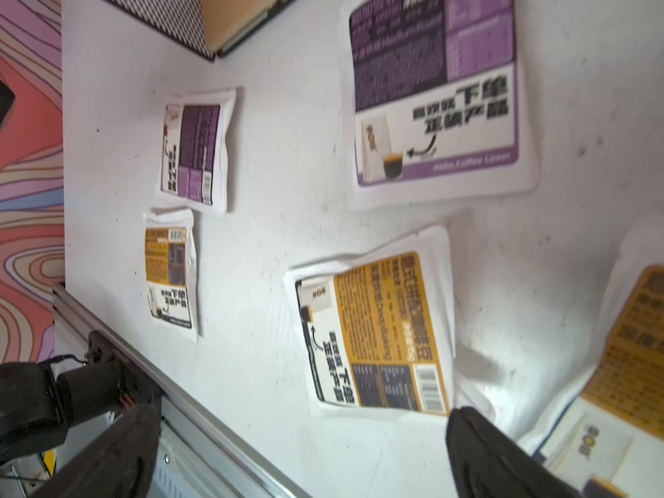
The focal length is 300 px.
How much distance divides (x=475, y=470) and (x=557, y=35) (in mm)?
169

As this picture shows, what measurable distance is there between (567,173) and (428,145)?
2.50 inches

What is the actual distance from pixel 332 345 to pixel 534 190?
14.2 cm

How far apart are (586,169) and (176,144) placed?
313 mm

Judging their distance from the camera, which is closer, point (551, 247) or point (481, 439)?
point (481, 439)

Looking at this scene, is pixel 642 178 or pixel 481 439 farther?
pixel 642 178

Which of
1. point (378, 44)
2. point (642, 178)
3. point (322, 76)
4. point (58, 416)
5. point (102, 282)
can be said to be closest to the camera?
point (642, 178)

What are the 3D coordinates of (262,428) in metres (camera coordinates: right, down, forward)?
(-0.061, 0.144, 0.254)

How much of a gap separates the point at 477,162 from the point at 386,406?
0.470 ft

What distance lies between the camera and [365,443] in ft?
0.663

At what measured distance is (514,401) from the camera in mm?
158

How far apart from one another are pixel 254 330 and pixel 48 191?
1.812ft

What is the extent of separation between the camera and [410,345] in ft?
0.586

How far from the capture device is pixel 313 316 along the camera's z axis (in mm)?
216

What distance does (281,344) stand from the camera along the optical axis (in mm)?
239

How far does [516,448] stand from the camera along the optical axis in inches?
3.00

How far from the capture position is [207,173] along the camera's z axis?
267 mm

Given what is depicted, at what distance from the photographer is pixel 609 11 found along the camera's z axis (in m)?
0.136

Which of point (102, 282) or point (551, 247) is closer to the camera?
point (551, 247)

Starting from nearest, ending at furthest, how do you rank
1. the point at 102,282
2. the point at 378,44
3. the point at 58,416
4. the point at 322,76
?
the point at 378,44, the point at 322,76, the point at 58,416, the point at 102,282

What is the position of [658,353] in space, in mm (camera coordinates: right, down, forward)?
(124, 37, 124)

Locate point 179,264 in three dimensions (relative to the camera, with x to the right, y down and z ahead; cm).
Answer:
(-15.6, 1.4, 29.5)

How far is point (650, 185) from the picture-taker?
13.2 cm
